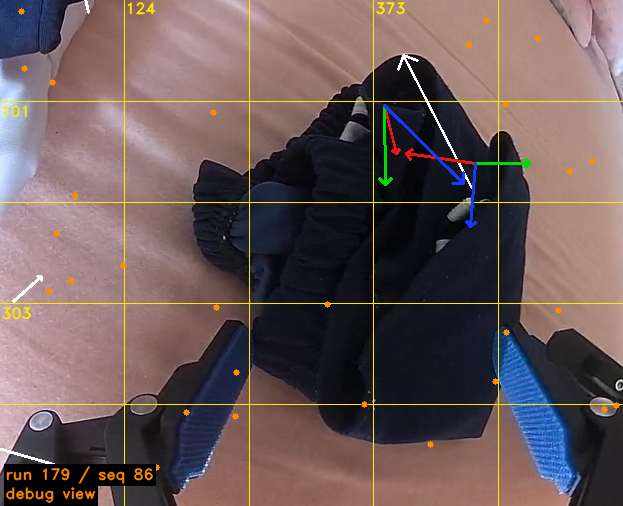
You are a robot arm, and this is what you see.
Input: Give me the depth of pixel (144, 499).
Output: Approximately 5.3 cm.
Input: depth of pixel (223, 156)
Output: Approximately 16.3 cm.
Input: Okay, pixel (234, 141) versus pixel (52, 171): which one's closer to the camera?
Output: Pixel (52, 171).
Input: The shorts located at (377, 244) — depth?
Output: Approximately 12.7 cm.
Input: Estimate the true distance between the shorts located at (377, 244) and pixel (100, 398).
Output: Approximately 11.2 cm.
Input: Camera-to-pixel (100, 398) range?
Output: Approximately 12.0 cm.
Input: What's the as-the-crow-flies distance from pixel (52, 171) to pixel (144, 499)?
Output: Approximately 12.2 cm.
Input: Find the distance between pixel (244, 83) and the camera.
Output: Approximately 17.5 cm.
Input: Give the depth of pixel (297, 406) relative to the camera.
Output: Approximately 15.6 cm.
